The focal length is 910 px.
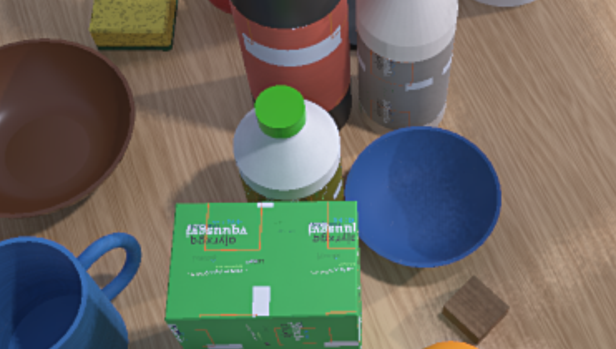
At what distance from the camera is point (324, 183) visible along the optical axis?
0.589m

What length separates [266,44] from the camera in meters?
0.591

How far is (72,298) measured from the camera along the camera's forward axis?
65.7 centimetres

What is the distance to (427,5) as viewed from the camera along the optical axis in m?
0.578

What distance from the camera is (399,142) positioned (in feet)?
2.211

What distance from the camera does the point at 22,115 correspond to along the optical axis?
28.64 inches

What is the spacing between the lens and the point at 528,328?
0.626 metres
